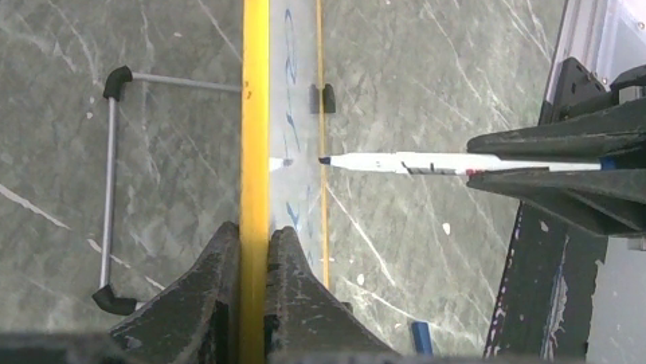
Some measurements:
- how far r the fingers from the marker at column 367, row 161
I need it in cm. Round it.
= 12
